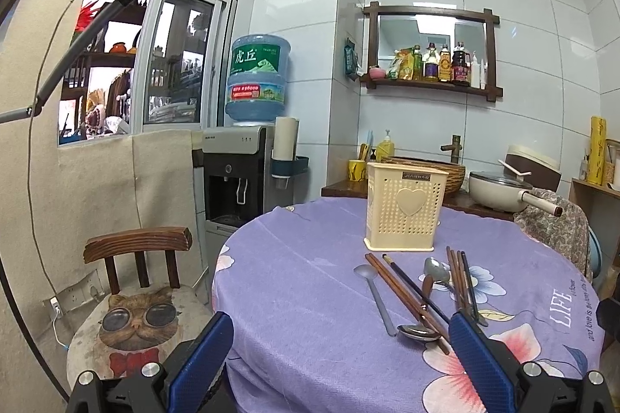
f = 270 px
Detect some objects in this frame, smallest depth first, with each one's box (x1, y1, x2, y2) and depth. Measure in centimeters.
metal spoon: [397, 325, 441, 343], 24.7 cm
wooden chopstick: [365, 253, 448, 341], 32.2 cm
metal spoon: [424, 257, 455, 293], 38.5 cm
metal spoon: [354, 264, 397, 337], 39.9 cm
cream plastic utensil holder: [364, 163, 448, 251], 45.8 cm
white frying pan: [469, 171, 563, 217], 85.0 cm
blue water jug: [225, 34, 291, 122], 89.1 cm
paper towel roll: [272, 117, 299, 161], 91.9 cm
black water dispenser: [203, 125, 295, 279], 100.6 cm
wooden framed mirror: [360, 1, 503, 102], 116.8 cm
yellow cup: [348, 160, 367, 182], 131.9 cm
soap dispenser bottle: [376, 130, 395, 163], 134.0 cm

